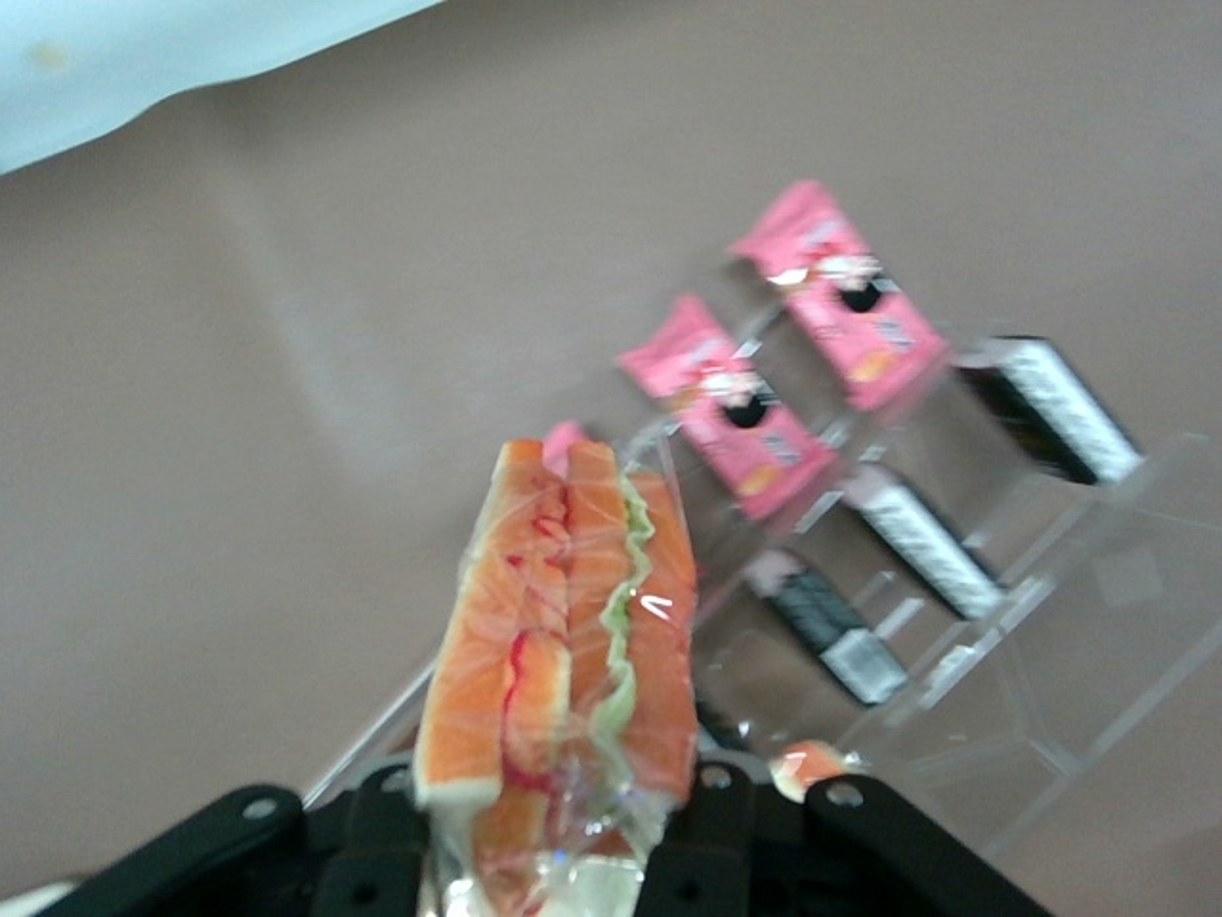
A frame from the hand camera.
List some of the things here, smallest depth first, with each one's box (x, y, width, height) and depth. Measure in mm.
pink snack packet: [731, 181, 218, 230], 397 mm
pink snack packet: [619, 296, 215, 224], 408 mm
clear plastic tray: [307, 371, 915, 485], 475 mm

